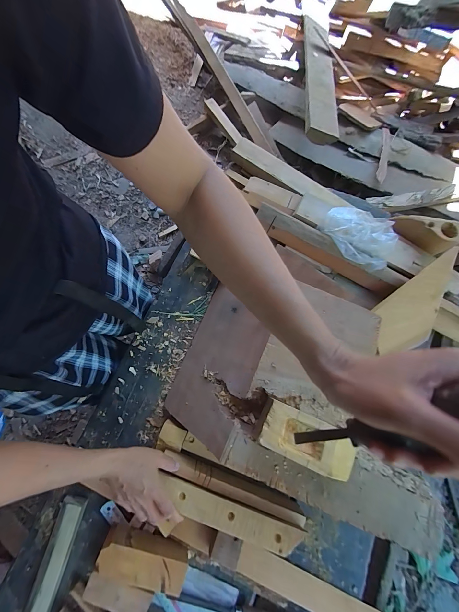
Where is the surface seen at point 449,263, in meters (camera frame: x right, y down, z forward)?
(0.438, -0.084, 0.520)

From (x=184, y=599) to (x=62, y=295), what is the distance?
58.8cm

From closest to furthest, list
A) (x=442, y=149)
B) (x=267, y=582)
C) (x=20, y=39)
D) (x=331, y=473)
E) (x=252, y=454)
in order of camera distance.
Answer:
(x=20, y=39) < (x=331, y=473) < (x=252, y=454) < (x=267, y=582) < (x=442, y=149)

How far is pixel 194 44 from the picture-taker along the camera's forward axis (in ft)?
4.40

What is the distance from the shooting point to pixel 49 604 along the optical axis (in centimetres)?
46.3

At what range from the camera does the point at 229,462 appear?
0.40 metres

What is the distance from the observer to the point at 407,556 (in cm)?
97.9

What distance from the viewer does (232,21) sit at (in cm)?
146.9

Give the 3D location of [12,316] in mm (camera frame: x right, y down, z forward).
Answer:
(-227, 11, 273)

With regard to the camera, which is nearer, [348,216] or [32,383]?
[32,383]

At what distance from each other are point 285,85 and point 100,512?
1.76m

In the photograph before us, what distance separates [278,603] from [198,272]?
66.6cm

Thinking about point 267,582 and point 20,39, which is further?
point 267,582

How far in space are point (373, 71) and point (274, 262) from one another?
1.52 meters

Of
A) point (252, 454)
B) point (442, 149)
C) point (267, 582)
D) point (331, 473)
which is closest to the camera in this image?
point (331, 473)

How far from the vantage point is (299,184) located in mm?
621

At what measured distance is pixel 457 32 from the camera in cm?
103.7

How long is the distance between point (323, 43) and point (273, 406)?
4.892 ft

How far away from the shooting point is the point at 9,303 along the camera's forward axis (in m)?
0.26

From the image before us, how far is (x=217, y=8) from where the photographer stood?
57.85 inches

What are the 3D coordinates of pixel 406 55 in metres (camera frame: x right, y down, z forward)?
(0.799, -1.132, 1.177)

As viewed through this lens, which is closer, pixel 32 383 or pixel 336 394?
pixel 336 394

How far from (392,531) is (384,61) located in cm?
176.3
